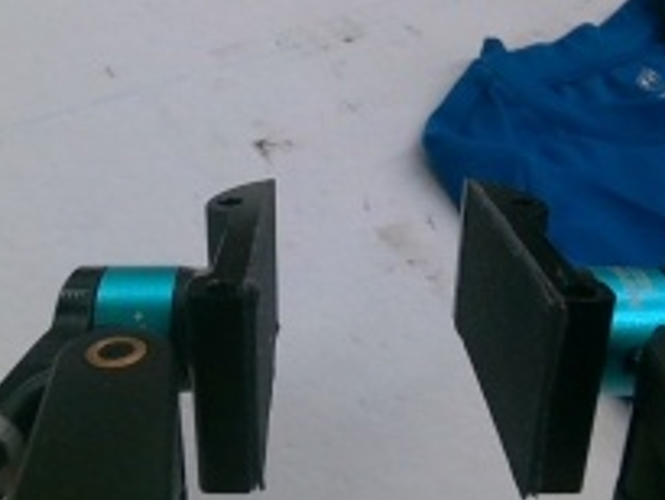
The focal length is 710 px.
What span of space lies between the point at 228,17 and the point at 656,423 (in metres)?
0.234

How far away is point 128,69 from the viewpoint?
0.769ft

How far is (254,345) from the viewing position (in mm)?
81

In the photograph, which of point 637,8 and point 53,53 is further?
point 637,8

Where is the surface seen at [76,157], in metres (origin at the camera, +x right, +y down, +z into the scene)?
(-0.076, -0.027, 0.205)

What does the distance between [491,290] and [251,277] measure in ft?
0.120

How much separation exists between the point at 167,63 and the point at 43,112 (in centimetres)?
4.8

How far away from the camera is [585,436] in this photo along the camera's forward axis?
0.083 meters

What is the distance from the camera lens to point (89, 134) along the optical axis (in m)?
0.212

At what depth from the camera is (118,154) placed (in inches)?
8.25

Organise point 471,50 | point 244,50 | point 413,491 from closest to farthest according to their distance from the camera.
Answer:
point 413,491, point 244,50, point 471,50

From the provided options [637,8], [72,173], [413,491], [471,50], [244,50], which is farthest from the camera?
[637,8]

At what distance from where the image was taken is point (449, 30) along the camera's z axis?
30.0 cm

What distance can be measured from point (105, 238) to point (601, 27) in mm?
249

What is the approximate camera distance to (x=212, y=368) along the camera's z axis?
0.264 ft

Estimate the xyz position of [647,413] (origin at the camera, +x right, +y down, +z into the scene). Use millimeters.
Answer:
(33, 17, 74)

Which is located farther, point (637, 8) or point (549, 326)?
point (637, 8)

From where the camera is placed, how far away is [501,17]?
1.042ft

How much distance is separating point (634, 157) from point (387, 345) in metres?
0.138

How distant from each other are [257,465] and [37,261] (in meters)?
0.117

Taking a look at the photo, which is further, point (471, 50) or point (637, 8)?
point (637, 8)

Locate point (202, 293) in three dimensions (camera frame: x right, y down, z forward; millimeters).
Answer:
(-15, 5, 78)

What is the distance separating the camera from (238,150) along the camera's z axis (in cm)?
22.3
